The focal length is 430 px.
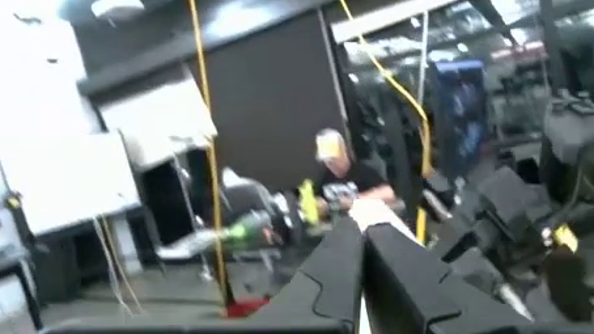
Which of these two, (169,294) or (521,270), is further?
(169,294)

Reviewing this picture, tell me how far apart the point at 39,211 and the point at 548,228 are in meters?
4.328

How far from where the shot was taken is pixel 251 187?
131.01 inches

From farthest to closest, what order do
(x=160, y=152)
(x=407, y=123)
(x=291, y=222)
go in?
(x=160, y=152) > (x=291, y=222) > (x=407, y=123)

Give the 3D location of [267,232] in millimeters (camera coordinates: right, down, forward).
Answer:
(-177, 401, 2615)

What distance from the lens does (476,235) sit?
1.233 ft

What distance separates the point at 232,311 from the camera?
3.069 meters

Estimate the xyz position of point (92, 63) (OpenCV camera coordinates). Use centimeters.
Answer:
(-208.9, -105.7, 440.1)

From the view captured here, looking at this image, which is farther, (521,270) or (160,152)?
(160,152)

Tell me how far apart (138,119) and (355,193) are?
105.03 inches

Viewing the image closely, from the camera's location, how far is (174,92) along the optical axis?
407.6cm

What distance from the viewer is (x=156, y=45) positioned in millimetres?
4052

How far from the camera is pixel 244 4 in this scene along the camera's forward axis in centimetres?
359.4

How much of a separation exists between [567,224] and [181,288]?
4.281 metres

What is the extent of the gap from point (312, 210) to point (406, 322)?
2.515 m

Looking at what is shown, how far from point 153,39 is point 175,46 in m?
0.266

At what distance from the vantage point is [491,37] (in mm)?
3038

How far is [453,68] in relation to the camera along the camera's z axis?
4.080ft

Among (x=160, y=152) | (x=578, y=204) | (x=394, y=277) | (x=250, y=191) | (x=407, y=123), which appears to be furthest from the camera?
(x=160, y=152)

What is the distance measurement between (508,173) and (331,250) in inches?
13.66

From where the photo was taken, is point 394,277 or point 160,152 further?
point 160,152

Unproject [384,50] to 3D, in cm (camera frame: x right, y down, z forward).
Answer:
(68.3, -91.0, 328.1)

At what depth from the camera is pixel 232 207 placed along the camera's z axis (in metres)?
3.291
